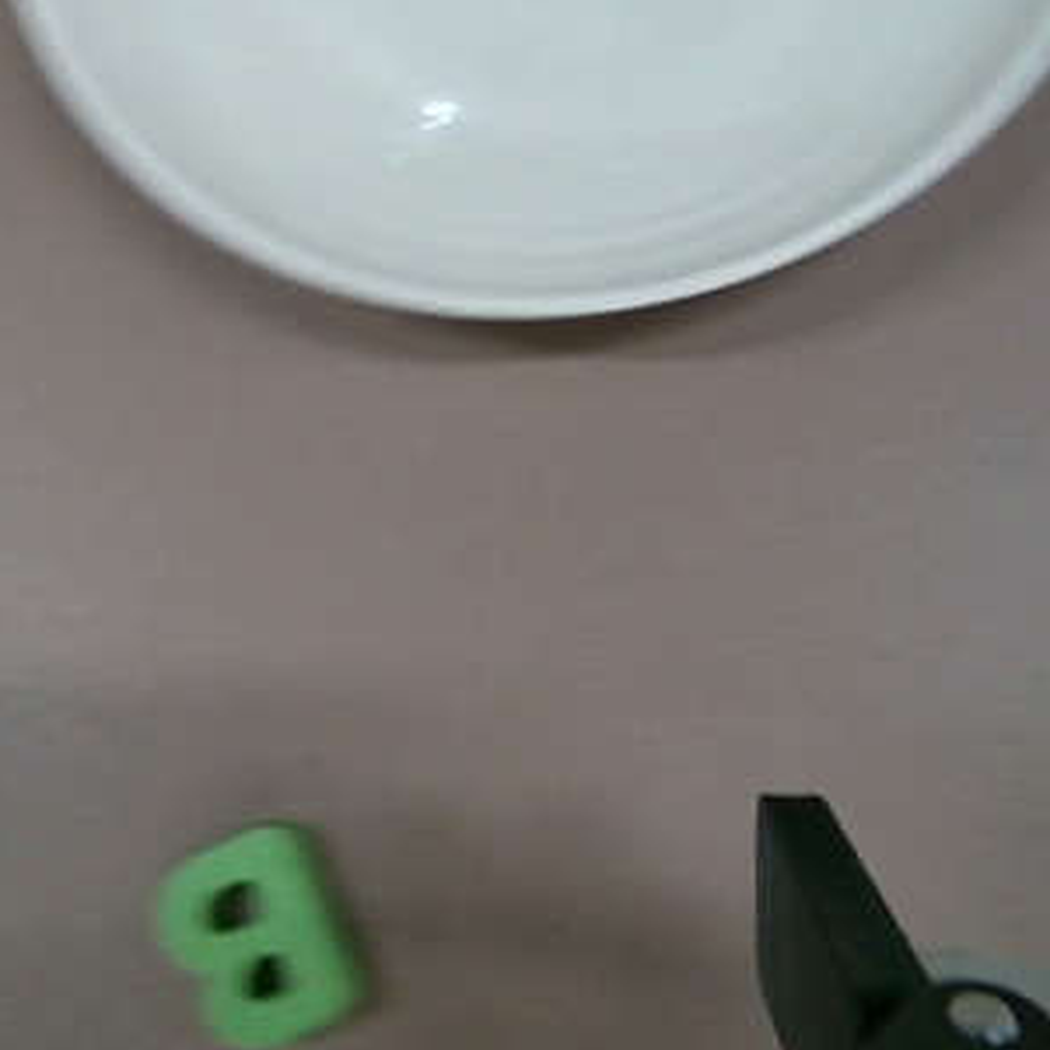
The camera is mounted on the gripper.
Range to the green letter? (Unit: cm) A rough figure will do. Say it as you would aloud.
Twenty-two centimetres.
